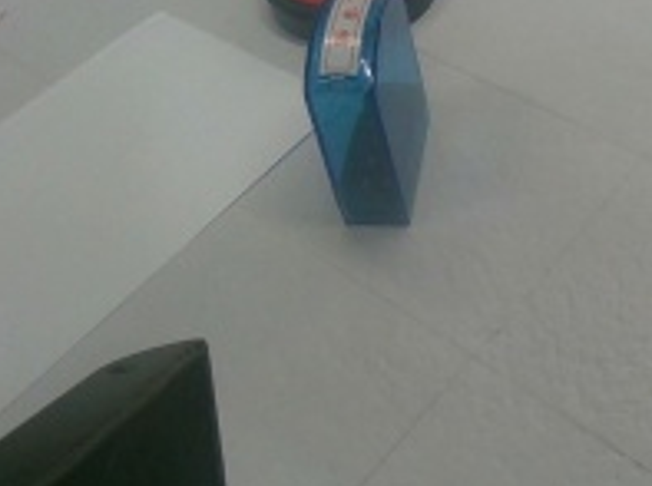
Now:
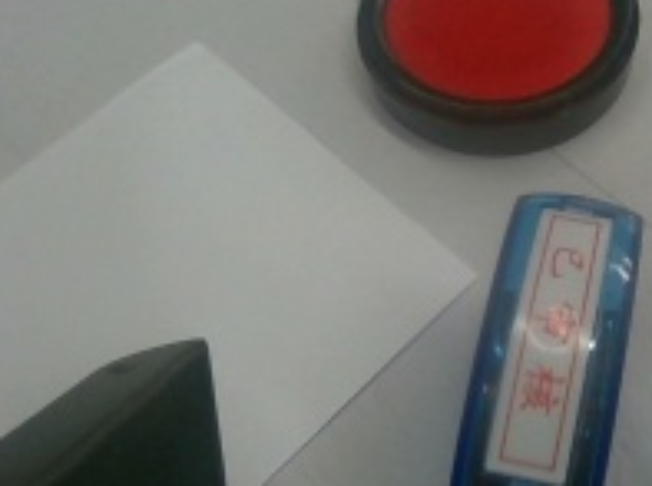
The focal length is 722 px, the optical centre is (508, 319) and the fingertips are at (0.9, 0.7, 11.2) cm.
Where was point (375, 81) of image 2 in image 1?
[274, 5]
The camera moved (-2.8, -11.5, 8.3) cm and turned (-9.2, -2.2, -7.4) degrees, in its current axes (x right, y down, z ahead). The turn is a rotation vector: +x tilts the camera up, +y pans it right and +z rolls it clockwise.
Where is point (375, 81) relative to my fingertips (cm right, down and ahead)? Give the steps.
Same point in image 1: (274, 5)
Lens distortion: small
Corrected for the turn = (274, 5) rotated by (9.2, 2.2, 7.4) degrees = (338, -169)
Shift in y = -169 - 81 = -250 px
Pixels from centre = -169 - 319 = -488 px
Depth = (focal length * move down - pixels from centre * move ahead) / shift = (722 * (-11.5) - (-488) * 8.3) / (-250) = (-8303 - (-4050.4)) / (-250) = -4252.6 / (-250) = 17.0 cm
Right of the camera = (x - centre x) * depth / focal length = (375 - 508) * 17.0 / 722 = -3.1 cm
Down from the camera = (y - centre y) * depth / focal length = (81 - 319) * 17.0 / 722 = -5.6 cm
Offset = (right, down, depth) - fingertips = (-3.1, -5.6, 17.0) - (0.9, 0.7, 11.2) = (-4.0, -6.3, 5.8) cm
Between the fingers? no
